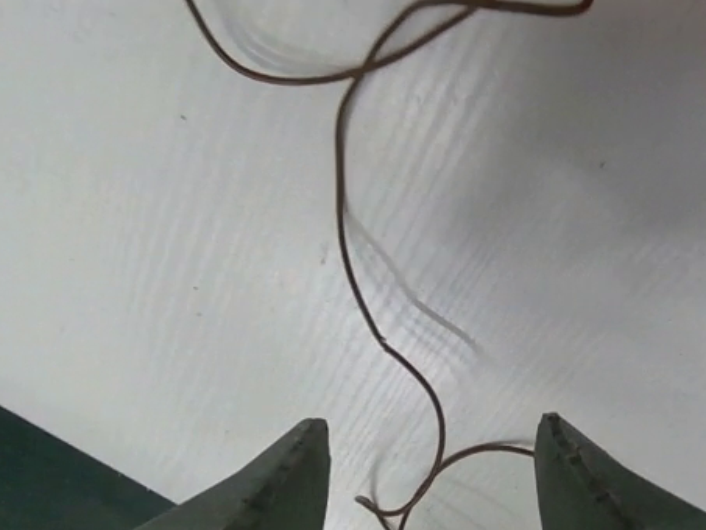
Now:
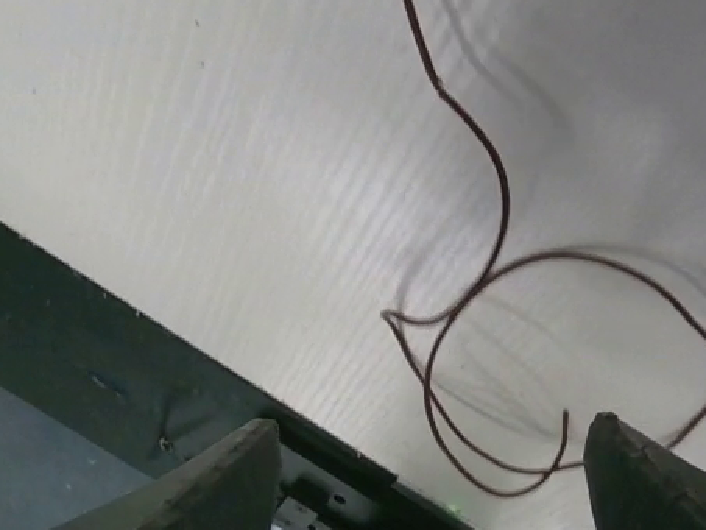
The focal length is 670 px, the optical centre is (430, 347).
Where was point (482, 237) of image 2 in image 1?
[432, 434]
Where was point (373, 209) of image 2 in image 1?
[343, 415]
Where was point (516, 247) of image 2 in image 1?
[458, 441]
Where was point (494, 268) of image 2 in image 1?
[445, 457]
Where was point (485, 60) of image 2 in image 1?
[418, 315]
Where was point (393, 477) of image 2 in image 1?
out of view
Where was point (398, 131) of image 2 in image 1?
[357, 362]
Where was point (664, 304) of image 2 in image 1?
hidden
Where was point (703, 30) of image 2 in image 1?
[575, 300]
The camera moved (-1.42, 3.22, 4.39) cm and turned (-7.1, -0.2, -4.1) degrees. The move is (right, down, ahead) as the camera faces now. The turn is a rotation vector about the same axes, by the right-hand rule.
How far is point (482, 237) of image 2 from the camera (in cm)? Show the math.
Match in image 1: (432, 434)
Lens distortion: small
Corrected for the turn = (432, 434) rotated by (7.1, 0.2, 4.1) degrees = (431, 351)
Parallax in y = 351 - 237 = 114 px
Pixels from centre = 351 - 347 = 4 px
Depth = (focal length × move down - pixels from centre × move ahead) / parallax = (670 × 3.22 - 4 × 4.39) / 114 = (2157.4 - 17.56) / 114 = 2139.84 / 114 = 18.8 cm
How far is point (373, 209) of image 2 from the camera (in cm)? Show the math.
Match in image 1: (343, 415)
Lens distortion: small
Corrected for the turn = (343, 415) rotated by (7.1, 0.2, 4.1) degrees = (344, 326)
Parallax in y = 326 - 209 = 117 px
Pixels from centre = 326 - 347 = -21 px
Depth = (focal length × move down - pixels from centre × move ahead) / parallax = (670 × 3.22 - (-21) × 4.39) / 117 = (2157.4 - (-92.19)) / 117 = 2249.59 / 117 = 19.2 cm
